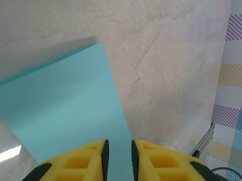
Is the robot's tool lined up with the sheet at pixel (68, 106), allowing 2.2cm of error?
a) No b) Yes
a)
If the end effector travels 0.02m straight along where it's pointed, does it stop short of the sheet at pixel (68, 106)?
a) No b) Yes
b)
